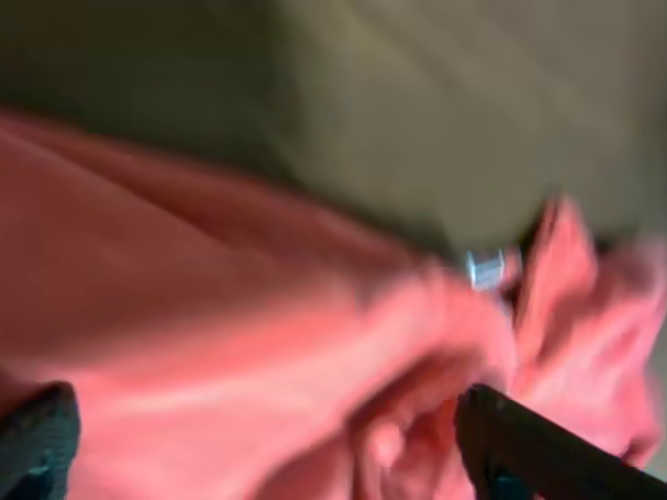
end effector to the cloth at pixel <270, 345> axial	0.035 metres
